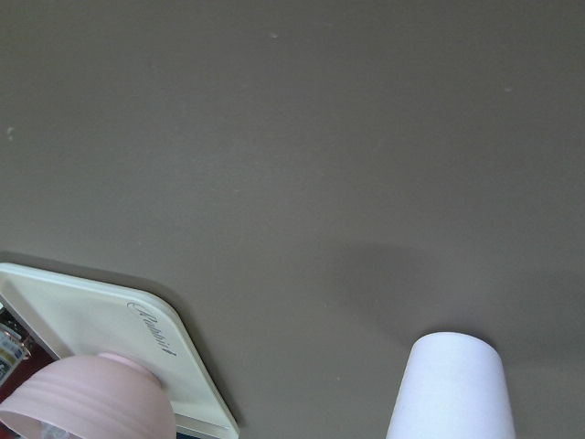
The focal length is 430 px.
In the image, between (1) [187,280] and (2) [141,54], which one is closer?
(2) [141,54]

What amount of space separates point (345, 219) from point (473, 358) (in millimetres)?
117

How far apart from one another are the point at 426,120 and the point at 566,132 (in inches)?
2.12

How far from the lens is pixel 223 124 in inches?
8.63

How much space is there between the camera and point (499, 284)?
0.774 ft

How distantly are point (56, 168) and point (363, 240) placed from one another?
21.2 cm

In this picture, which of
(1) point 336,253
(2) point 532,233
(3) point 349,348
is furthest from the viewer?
(3) point 349,348

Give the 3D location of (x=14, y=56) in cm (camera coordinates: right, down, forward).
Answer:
(-15.3, -9.1, 23.2)

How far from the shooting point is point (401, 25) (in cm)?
16.1

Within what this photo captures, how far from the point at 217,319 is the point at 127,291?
3.16 inches

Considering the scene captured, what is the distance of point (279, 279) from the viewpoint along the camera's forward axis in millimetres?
296

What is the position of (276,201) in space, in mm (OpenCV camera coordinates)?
(-9, -12, 245)

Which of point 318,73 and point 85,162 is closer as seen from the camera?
point 318,73

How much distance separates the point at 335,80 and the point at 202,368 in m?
0.333

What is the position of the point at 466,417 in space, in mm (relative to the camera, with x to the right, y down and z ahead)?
(93, 105, 228)

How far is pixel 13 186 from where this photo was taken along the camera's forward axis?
12.64 inches

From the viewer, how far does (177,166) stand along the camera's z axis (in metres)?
0.251

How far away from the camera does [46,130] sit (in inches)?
10.46

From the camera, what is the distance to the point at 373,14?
161mm

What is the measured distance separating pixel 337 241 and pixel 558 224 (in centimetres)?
11.2

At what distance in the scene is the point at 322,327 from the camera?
32.1cm

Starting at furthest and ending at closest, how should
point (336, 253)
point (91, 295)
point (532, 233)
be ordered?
point (91, 295)
point (336, 253)
point (532, 233)

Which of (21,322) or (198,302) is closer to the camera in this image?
(198,302)
